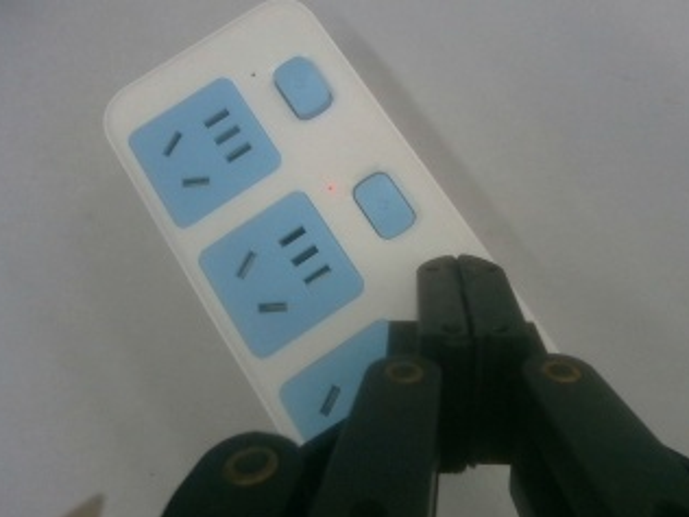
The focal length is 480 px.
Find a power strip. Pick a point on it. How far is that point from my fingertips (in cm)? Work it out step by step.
Where the fingertips would meet: pixel (451, 289), depth: about 11.2 cm
Power strip: pixel (304, 212), depth: about 12.8 cm
Ahead = object depth - fingertip depth = 12.8 - 11.2 = 1.6 cm
Right of the fingertips: about -3.8 cm
Down from the fingertips: about -2.0 cm
Distance = sqrt(ahead^2 + right^2 + down^2) = sqrt(1.6^2 + (-3.8)^2 + (-2.0)^2) = 4.6 cm
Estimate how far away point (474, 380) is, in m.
0.08
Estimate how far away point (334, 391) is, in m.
0.12
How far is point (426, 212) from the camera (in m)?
0.13
